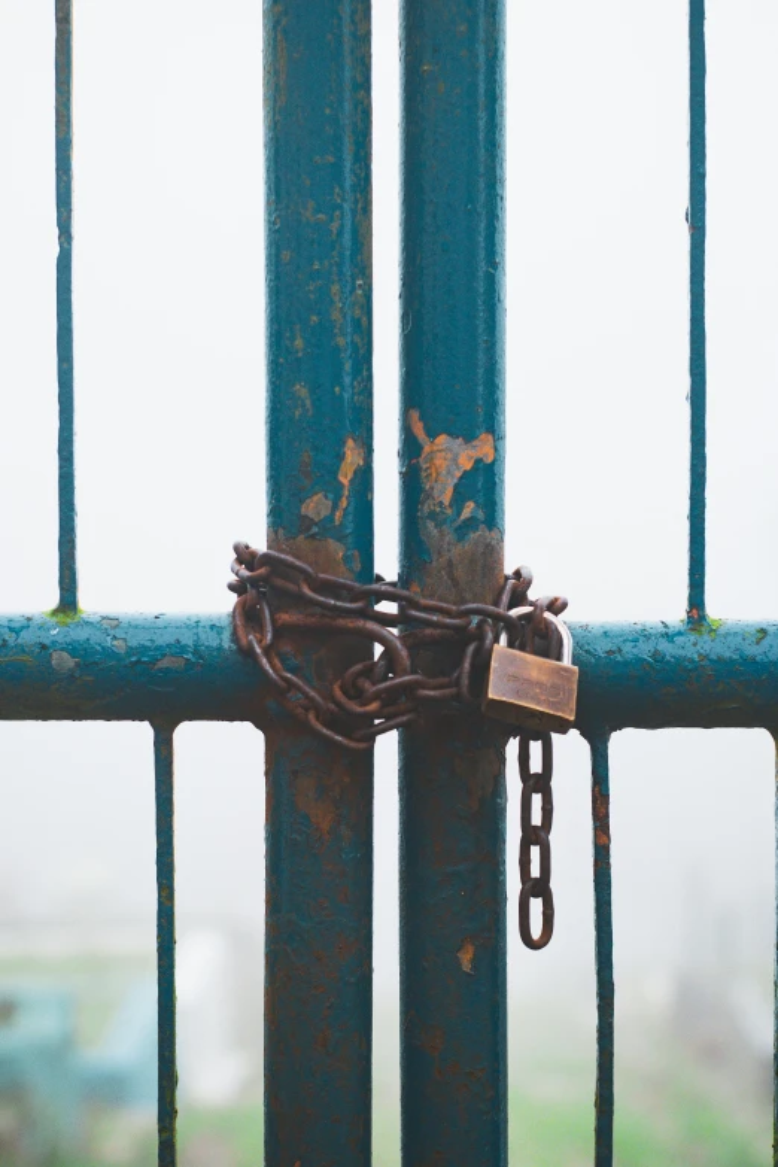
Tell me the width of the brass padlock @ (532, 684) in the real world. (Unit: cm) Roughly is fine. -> approx. 4 centimetres
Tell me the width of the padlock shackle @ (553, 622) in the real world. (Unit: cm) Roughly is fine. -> approx. 3 centimetres
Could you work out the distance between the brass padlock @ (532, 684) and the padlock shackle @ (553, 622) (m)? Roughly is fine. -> approx. 0.03 metres
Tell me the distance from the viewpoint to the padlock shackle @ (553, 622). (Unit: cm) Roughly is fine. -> approx. 59 centimetres
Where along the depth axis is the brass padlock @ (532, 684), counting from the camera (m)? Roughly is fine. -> approx. 0.57 metres
